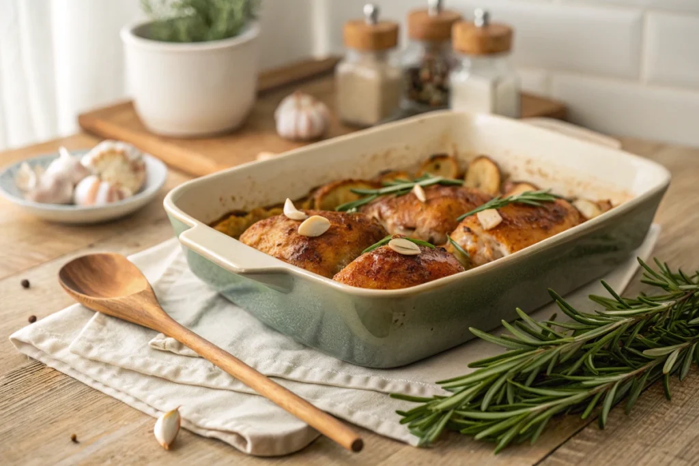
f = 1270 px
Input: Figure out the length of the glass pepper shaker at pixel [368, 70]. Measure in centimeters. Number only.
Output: 10.8
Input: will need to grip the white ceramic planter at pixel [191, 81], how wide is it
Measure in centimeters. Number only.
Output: 10.8
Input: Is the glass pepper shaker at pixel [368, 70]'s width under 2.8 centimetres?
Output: Nope
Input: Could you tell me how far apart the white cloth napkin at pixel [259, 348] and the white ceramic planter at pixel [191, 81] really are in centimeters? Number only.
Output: 37.1
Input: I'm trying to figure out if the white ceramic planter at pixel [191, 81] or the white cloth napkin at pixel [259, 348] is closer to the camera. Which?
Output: white cloth napkin
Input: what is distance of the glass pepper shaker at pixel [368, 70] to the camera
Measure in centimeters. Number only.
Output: 113.0
